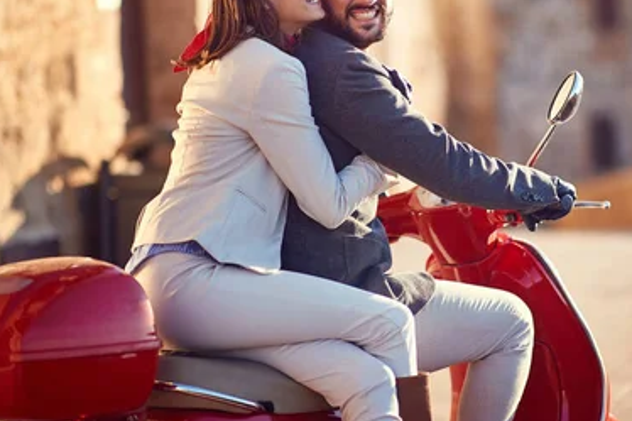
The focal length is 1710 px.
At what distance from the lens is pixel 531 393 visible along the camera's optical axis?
3785 mm

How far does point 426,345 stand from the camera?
11.5 ft

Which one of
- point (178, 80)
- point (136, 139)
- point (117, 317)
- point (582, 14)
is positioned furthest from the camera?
point (582, 14)

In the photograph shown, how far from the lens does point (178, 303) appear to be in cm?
321

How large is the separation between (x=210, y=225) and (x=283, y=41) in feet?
1.41

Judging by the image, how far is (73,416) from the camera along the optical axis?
2.92 meters

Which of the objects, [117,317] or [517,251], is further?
[517,251]

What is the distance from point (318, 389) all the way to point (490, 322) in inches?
19.8

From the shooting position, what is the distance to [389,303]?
3268mm

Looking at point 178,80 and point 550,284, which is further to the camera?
point 178,80

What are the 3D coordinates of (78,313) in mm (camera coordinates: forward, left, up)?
(2904, 398, -173)

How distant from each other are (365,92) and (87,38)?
5.30 meters

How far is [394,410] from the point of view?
10.5 feet

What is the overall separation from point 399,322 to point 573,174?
122ft

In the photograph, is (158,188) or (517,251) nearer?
(517,251)

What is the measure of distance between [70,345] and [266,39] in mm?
797

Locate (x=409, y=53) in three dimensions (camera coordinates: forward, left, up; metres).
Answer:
(15.62, -0.86, 1.44)

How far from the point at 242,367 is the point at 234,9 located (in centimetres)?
70

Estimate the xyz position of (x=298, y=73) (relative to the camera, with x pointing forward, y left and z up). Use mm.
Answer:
(3284, 34, 262)

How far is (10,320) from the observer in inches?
113

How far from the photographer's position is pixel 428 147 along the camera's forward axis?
338 cm

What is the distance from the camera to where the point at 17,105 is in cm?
784

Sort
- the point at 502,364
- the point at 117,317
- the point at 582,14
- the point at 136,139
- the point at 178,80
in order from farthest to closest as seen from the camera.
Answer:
the point at 582,14 > the point at 178,80 > the point at 136,139 > the point at 502,364 > the point at 117,317
